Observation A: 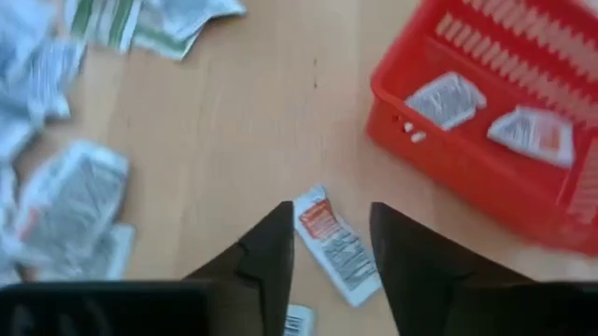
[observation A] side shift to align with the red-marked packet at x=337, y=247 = right by 1.0cm
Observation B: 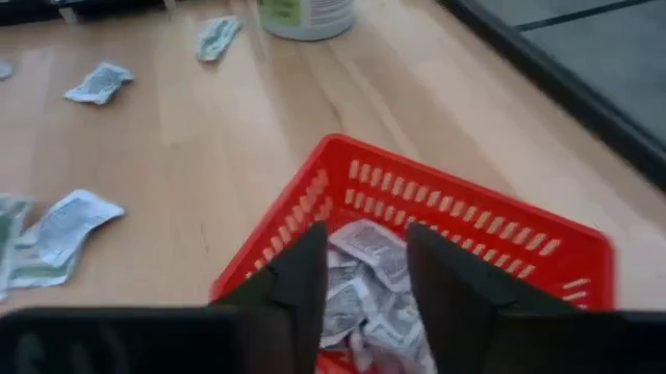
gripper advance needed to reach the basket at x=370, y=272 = 7.8cm
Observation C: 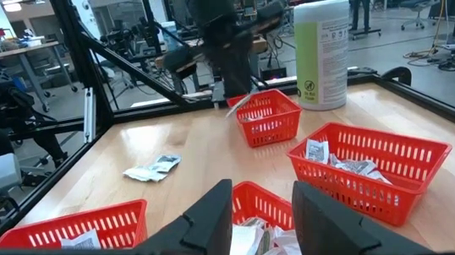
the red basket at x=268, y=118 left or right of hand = right
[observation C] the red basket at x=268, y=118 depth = 47.6cm
